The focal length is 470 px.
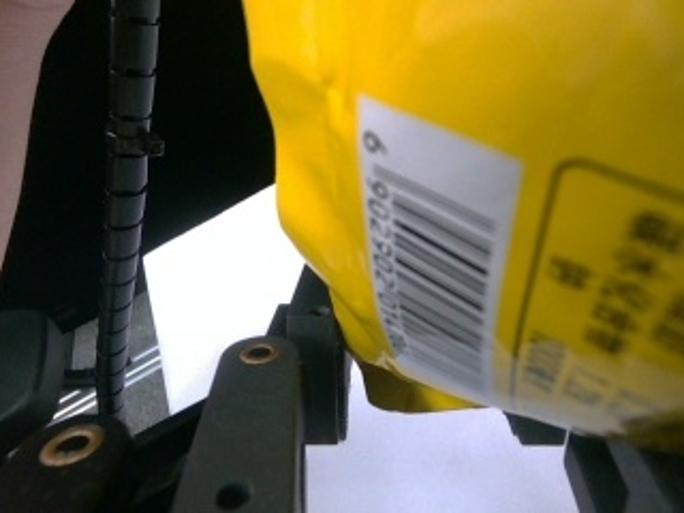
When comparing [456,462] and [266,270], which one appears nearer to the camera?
[456,462]

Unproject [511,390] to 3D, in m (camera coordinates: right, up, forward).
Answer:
(0.027, -0.021, 0.072)

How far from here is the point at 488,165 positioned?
0.051 metres

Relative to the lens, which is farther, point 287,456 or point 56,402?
point 56,402

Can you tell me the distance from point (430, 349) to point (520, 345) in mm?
18

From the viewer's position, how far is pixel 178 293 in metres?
0.317

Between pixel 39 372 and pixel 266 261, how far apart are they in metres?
0.133

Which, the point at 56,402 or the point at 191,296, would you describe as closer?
the point at 56,402

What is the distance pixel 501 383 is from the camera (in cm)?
7.2

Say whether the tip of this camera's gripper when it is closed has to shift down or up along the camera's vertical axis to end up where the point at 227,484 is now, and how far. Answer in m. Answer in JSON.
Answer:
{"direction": "down", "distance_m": 0.018}

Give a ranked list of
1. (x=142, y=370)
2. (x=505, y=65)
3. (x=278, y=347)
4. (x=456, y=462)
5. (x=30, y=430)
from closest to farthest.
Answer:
(x=505, y=65)
(x=278, y=347)
(x=456, y=462)
(x=30, y=430)
(x=142, y=370)

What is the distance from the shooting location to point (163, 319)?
12.02 inches

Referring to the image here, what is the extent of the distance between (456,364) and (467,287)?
0.75 inches

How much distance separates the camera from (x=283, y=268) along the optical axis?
0.299 metres

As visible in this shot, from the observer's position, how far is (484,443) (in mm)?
187

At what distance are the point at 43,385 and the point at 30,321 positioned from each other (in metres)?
0.047

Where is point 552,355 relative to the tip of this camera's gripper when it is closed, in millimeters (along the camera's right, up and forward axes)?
(11, -7, -50)

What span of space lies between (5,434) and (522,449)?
8.85 inches

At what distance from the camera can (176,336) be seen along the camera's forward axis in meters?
0.291

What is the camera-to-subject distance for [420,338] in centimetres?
7.7

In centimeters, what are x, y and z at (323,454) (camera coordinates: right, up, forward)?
(-0.8, -8.8, 20.8)

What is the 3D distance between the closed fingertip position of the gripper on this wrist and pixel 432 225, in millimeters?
52

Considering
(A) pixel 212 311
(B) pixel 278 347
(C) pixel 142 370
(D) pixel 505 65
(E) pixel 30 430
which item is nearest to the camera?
(D) pixel 505 65

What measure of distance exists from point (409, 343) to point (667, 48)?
5.6cm

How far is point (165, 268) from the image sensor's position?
34.2 centimetres

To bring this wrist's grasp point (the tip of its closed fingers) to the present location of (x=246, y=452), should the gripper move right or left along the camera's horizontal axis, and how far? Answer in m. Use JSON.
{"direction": "left", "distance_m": 0.029}

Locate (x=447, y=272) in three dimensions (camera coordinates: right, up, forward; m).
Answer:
(0.015, -0.002, 0.064)
